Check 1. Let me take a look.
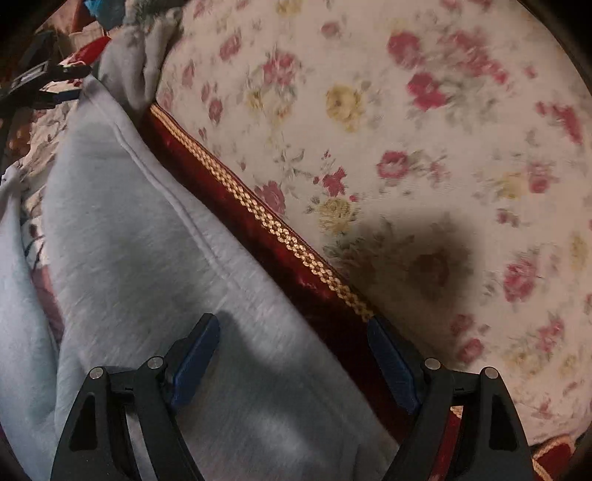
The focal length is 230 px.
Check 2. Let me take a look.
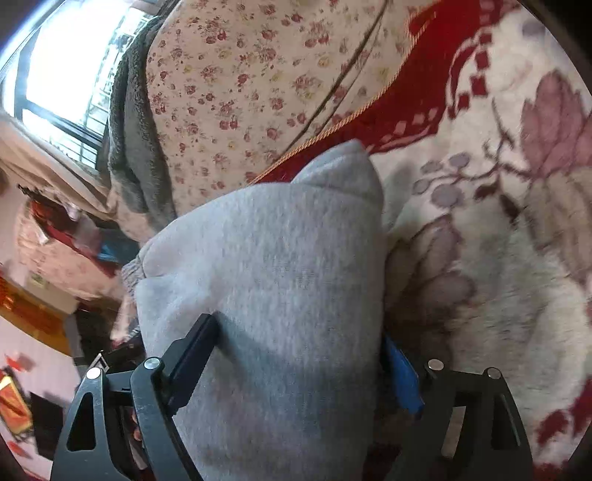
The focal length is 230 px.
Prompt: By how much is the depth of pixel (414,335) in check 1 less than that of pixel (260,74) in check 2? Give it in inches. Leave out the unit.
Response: 8.2

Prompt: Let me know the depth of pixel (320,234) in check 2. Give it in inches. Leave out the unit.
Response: 4.0

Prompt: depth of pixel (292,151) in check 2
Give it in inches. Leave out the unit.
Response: 15.7

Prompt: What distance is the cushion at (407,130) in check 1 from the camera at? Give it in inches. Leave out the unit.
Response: 3.6

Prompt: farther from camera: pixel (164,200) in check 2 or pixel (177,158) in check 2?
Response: pixel (164,200) in check 2

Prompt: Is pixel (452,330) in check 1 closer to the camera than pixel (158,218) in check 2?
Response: yep

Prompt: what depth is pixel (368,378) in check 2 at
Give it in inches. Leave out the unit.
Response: 3.5

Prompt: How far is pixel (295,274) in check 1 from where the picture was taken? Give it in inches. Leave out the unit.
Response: 6.2

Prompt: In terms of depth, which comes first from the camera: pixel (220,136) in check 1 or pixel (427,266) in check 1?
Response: pixel (427,266) in check 1

